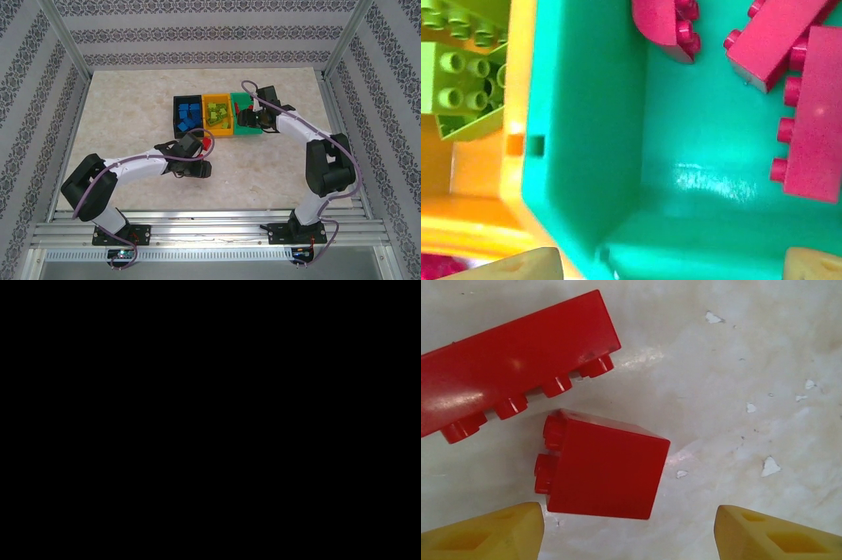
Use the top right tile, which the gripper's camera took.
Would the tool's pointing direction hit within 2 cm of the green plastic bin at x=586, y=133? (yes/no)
no
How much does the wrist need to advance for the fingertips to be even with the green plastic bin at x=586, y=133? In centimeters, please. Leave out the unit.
4.9
